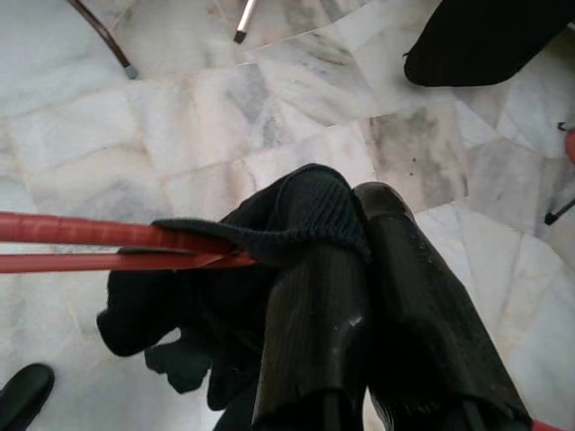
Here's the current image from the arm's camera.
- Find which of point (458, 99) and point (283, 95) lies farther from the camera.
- Point (458, 99).
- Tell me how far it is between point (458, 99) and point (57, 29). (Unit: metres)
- About 1.146m.
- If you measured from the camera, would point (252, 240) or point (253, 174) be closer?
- Point (252, 240).
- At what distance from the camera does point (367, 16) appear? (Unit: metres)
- About 1.183m.
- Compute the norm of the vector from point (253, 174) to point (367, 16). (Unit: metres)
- About 0.709m.
